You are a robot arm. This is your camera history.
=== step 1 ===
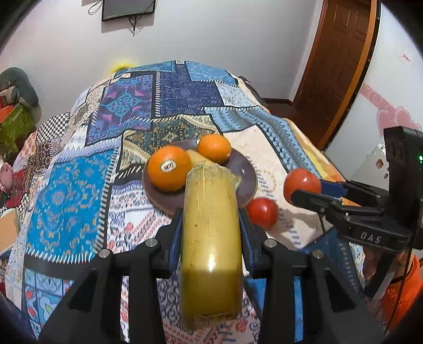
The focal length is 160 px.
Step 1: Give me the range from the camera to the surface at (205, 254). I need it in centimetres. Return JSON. {"result_cm": 7.6}
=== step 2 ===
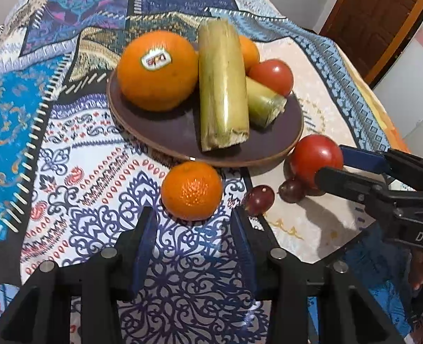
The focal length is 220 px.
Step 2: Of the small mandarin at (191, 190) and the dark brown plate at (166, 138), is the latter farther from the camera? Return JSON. {"result": true}
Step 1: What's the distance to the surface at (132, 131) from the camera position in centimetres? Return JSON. {"result_cm": 34.2}
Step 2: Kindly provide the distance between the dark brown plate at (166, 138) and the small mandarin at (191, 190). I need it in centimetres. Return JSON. {"result_cm": 5.3}
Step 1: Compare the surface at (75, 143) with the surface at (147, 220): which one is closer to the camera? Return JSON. {"result": "surface at (147, 220)"}
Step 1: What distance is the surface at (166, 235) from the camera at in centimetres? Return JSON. {"result_cm": 8.5}
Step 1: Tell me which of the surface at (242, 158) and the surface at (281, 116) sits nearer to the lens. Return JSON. {"result": "surface at (242, 158)"}
